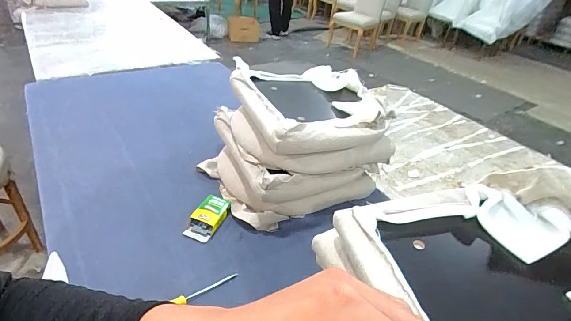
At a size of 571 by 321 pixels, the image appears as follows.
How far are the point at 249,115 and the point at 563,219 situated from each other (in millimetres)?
791

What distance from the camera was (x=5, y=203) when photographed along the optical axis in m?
1.668

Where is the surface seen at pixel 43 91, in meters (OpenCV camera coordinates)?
(-1.138, -0.326, 1.550)

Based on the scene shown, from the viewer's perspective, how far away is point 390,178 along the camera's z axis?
8.540ft

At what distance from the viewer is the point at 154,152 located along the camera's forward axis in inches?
51.01

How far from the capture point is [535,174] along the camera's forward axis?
0.682 m

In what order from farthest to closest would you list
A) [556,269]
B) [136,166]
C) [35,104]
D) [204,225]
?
[35,104] > [136,166] > [204,225] > [556,269]

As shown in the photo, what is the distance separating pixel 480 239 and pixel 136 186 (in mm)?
985

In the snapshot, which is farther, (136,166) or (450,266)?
(136,166)

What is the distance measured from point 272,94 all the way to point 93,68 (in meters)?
1.253

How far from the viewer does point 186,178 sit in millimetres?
1150

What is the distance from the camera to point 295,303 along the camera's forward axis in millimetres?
199

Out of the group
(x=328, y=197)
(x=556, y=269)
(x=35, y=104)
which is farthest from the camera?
(x=35, y=104)

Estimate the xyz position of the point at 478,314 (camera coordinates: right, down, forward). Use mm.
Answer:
(313, 250, 567)

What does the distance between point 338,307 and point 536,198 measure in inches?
26.01

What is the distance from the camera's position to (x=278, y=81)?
1256mm

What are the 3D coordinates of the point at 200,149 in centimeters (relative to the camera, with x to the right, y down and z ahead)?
(-32.0, -4.0, 126.6)

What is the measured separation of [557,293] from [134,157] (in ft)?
4.104

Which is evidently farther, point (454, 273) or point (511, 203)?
point (511, 203)

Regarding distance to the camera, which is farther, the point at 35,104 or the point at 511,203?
the point at 35,104

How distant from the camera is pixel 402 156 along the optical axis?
9.277 feet

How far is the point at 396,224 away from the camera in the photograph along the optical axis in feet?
2.218

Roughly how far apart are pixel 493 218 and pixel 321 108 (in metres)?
0.609
